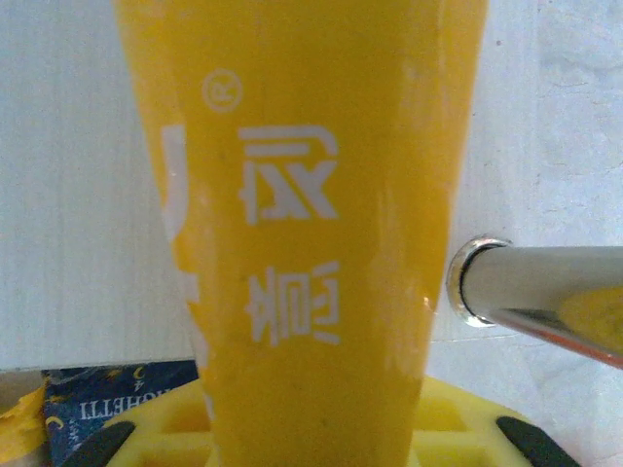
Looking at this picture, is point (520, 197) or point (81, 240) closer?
point (81, 240)

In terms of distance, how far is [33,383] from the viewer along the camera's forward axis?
0.149 meters

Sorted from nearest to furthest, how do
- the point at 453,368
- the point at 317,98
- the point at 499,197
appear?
the point at 317,98
the point at 499,197
the point at 453,368

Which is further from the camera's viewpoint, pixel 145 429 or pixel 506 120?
pixel 506 120

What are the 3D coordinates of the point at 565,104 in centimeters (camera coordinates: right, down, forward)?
(14.5, -7.3, 21.3)

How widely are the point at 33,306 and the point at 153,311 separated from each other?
0.100 ft

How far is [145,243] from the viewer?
107 millimetres

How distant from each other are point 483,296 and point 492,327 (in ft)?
0.066

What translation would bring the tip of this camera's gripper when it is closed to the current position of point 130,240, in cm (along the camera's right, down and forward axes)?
(-5.1, -3.3, 1.4)

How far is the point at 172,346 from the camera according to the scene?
0.359 ft

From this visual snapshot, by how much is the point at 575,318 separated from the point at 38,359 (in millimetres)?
136

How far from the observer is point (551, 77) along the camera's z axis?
211mm

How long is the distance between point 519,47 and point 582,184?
12.4cm

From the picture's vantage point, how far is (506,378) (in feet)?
0.678

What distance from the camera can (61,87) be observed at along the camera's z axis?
0.335 ft

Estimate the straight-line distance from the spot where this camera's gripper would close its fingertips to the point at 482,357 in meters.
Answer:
0.147

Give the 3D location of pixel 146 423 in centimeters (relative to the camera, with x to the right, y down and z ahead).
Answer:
(-2.7, 3.1, 6.3)

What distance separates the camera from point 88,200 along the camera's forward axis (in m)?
0.104

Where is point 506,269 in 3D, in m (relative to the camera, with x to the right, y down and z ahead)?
(0.058, 0.010, 0.111)

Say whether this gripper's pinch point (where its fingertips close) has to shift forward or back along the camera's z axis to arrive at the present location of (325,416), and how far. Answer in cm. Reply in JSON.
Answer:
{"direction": "back", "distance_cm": 4.0}

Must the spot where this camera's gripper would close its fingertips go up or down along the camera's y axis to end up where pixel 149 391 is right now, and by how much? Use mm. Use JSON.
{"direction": "down", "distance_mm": 25}

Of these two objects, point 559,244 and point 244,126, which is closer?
point 244,126

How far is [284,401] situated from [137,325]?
7.0cm

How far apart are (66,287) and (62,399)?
66 mm

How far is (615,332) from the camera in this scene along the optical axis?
78 millimetres

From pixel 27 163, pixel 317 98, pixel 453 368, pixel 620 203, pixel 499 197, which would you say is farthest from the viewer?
pixel 620 203

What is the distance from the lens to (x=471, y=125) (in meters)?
0.127
